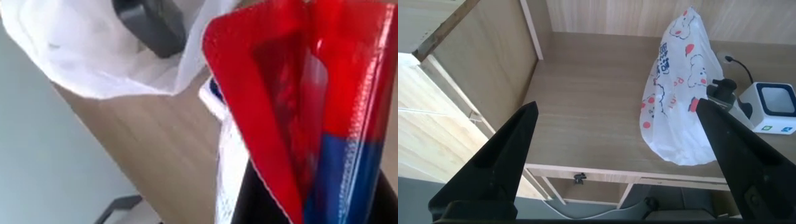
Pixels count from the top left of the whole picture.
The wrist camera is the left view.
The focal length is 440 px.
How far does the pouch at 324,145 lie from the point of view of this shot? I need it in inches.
2.7 in
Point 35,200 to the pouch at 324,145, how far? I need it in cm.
151.4 cm
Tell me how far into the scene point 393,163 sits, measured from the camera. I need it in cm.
39.3 cm
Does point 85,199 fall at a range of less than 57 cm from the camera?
no
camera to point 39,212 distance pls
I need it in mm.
1441 mm
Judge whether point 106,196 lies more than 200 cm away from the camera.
no
